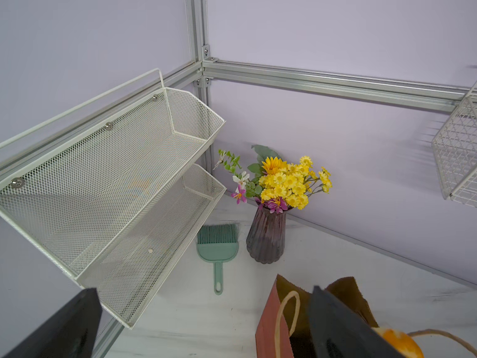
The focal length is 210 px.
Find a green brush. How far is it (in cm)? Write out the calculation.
Location: (218, 245)
Endpoints: (216, 225), (219, 294)
Apparent size = √((219 - 216)² + (294 - 225)²) = 69 px
Physical size ≈ 18.7 cm
Distance = focal length × physical size / apparent size = 210 × 18.7 / 69 = 56.9 cm
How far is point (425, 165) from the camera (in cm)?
42.7
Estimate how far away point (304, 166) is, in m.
0.383
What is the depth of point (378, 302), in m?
0.489
